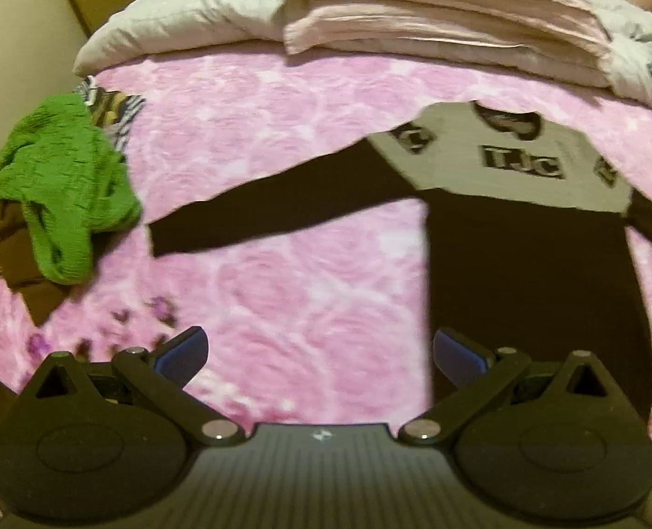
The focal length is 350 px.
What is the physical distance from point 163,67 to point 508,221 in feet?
2.721

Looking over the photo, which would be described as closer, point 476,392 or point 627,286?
point 476,392

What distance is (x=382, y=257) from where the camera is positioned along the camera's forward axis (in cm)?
45.1

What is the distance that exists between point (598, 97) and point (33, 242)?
1190mm

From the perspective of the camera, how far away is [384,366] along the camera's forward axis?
391 mm

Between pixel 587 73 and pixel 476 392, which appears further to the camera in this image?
pixel 587 73

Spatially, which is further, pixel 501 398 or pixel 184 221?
pixel 184 221

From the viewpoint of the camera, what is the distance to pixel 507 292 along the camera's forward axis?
0.413m

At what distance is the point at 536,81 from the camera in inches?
24.10

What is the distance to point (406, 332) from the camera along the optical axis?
15.97 inches

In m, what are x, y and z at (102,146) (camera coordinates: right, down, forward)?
(-0.360, -0.187, 0.451)

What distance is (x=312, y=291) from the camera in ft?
1.438

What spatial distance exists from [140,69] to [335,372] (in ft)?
2.753

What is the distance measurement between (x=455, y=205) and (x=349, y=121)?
23.9 cm

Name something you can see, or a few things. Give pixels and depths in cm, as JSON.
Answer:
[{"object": "green knit garment", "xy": [63, 184], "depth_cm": 38.2}, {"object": "long black sweater", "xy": [531, 277], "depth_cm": 41.8}, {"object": "pale quilt", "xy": [182, 12], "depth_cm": 60.6}, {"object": "pink floral bedspread", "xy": [285, 286], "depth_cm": 44.4}]

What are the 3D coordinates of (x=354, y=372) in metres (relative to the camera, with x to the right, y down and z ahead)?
(0.033, 0.125, 0.391)

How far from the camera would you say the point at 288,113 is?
1.934 feet

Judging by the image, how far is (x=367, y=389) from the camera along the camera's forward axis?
1.248ft
